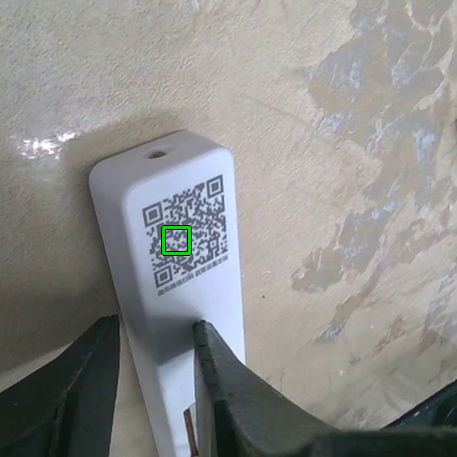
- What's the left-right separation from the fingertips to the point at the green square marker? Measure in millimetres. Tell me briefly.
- Best guess: 7 millimetres to the right.
